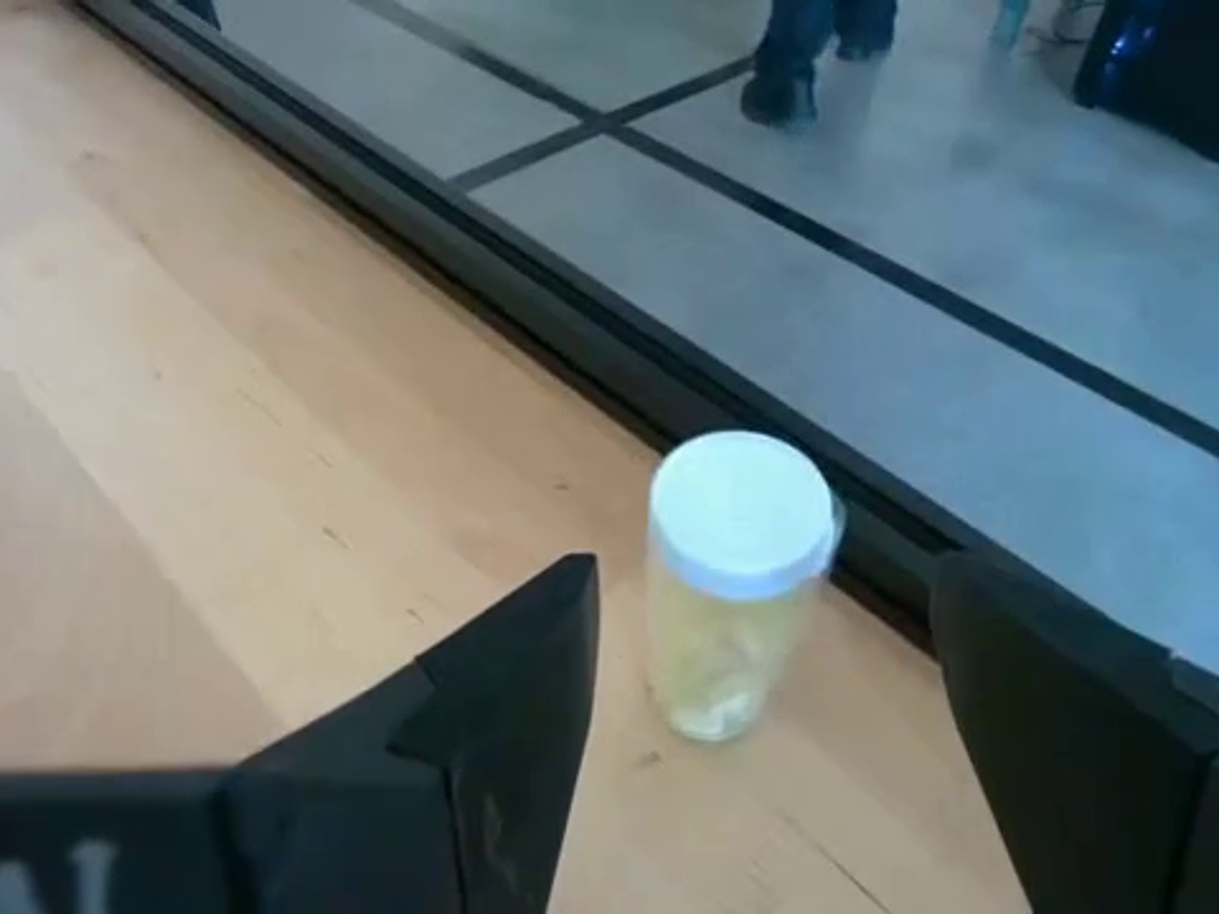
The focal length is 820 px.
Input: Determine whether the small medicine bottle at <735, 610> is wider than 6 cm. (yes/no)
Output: No
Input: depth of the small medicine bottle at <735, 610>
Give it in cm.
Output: Roughly 12 cm
